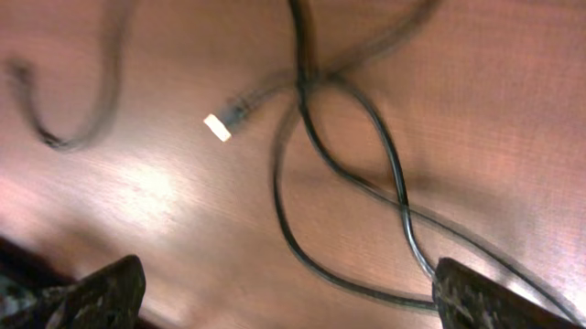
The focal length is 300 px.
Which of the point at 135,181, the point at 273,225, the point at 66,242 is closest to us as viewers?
the point at 273,225

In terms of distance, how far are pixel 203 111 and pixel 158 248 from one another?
0.142 meters

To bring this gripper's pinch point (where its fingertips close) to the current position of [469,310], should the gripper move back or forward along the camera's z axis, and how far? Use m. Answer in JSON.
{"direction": "back", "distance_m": 0.018}

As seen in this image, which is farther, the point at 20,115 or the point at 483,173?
the point at 20,115

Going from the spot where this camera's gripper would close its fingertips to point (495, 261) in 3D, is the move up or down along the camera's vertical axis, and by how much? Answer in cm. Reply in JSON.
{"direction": "down", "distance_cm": 2.7}

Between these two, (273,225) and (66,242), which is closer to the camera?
(273,225)

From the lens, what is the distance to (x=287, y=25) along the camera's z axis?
0.710 feet

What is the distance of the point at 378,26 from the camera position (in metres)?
0.195

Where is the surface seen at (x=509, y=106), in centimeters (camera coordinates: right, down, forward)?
(13.0, -3.4, 17.4)

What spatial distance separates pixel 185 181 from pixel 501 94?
24.4cm

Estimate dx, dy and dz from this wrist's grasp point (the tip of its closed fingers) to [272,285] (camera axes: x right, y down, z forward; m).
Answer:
(-0.015, 0.066, 0.151)

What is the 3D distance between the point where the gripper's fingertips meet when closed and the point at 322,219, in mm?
132

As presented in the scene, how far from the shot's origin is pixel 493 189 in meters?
0.182

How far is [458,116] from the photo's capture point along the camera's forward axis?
0.184m

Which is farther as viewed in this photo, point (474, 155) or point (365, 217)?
point (365, 217)

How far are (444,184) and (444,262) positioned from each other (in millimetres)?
117

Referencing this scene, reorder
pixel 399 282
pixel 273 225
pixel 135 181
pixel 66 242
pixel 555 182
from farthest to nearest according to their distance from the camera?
1. pixel 66 242
2. pixel 135 181
3. pixel 273 225
4. pixel 399 282
5. pixel 555 182

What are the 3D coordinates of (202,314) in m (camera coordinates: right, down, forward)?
(-0.082, 0.142, 0.277)

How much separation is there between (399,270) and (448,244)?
0.123 ft

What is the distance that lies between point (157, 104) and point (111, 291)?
0.220m

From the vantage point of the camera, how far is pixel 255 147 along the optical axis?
0.237 meters

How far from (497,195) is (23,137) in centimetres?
47.0

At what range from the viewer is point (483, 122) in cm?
18.0

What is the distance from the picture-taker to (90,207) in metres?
0.315

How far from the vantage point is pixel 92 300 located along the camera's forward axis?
0.233 ft

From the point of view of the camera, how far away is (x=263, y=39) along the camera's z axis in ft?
0.735

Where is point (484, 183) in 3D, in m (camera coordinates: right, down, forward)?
(0.121, 0.012, 0.183)
